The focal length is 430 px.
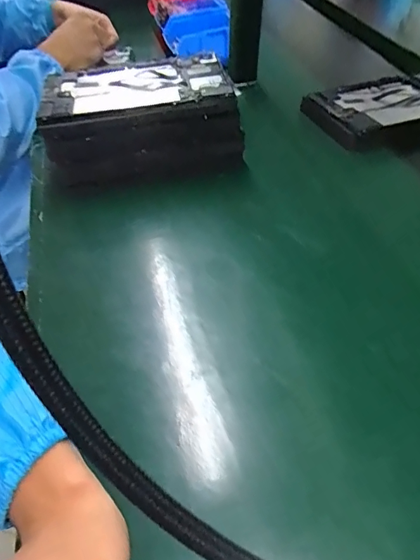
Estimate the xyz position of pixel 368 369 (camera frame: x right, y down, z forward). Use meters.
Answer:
(0.177, 0.102, 0.477)

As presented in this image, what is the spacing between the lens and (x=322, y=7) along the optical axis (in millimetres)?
1655

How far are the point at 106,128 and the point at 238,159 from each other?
0.183 metres

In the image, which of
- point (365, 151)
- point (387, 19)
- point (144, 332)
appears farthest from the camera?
point (387, 19)

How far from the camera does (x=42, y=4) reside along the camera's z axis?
899mm

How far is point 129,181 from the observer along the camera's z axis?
62.0 cm

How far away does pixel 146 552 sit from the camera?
0.876ft

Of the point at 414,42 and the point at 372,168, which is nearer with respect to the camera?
the point at 372,168

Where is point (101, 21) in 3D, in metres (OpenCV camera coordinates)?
(-0.215, -0.498, 0.919)

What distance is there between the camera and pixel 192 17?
0.940 metres

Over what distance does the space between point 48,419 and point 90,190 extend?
1.313ft

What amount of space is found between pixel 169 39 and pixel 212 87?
40.3cm

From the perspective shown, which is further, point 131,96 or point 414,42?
point 414,42

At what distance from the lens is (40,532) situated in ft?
0.738

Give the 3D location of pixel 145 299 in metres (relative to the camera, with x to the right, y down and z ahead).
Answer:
(-0.068, 0.023, 0.451)

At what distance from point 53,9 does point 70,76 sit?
411 millimetres

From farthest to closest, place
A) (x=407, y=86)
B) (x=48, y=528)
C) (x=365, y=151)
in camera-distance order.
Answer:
1. (x=407, y=86)
2. (x=365, y=151)
3. (x=48, y=528)

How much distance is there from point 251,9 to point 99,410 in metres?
0.669

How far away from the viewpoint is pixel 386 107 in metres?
0.709

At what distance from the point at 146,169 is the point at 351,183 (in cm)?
33.9

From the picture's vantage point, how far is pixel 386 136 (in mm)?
673

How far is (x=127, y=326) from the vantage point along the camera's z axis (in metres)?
0.422

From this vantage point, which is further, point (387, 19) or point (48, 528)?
point (387, 19)
